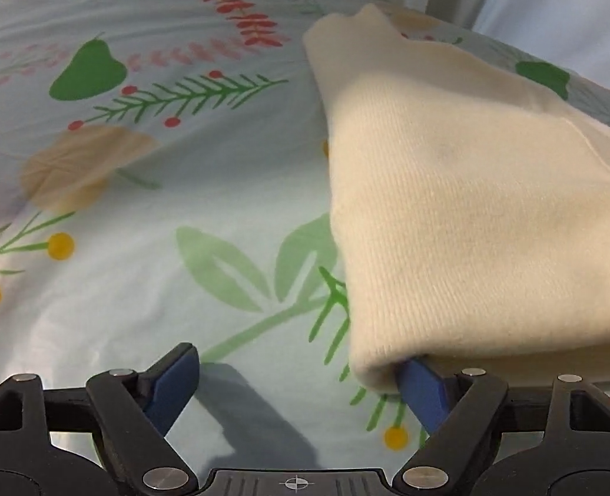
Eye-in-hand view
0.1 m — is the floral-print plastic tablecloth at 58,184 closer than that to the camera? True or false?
false
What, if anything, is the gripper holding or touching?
Its right finger is against the edge of a cream cloth, but nothing is held between the fingers.
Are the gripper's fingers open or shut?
Open
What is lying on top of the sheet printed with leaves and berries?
A cream-coloured ribbed cloth is lying on the printed sheet.
